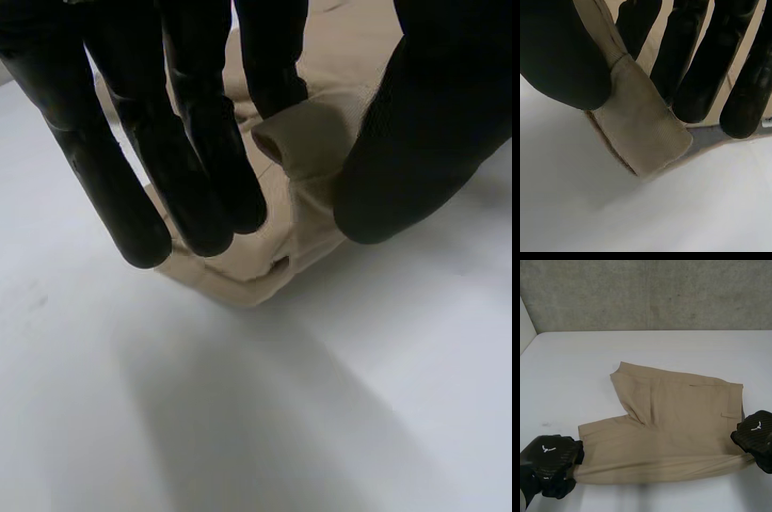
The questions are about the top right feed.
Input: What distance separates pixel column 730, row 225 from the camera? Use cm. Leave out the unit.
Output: 25.0
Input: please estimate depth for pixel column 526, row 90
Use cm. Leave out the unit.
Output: 20.1
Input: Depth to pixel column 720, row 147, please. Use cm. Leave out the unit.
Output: 27.1
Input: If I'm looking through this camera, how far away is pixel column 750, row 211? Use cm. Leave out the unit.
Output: 26.4
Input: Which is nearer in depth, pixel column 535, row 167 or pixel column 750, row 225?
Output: pixel column 535, row 167
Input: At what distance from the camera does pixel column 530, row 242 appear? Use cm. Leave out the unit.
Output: 17.7
